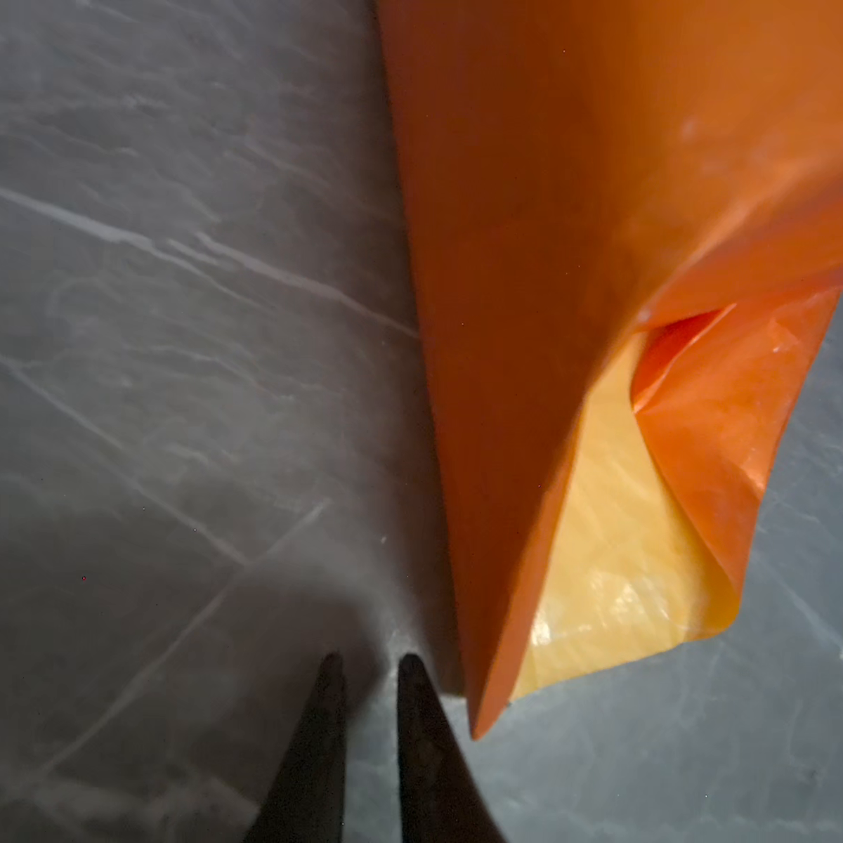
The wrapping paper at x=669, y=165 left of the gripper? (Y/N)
N
